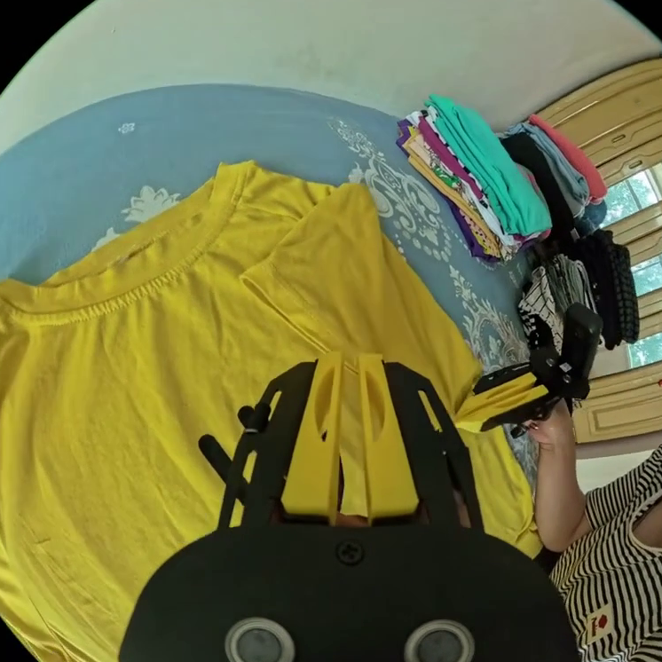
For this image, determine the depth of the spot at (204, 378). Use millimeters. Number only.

168

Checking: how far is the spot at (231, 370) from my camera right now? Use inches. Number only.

7

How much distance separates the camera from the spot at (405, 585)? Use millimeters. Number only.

33

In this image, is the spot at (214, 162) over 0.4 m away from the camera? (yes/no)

No.

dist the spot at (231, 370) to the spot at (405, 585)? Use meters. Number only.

0.17

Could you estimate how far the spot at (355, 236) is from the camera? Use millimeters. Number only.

276

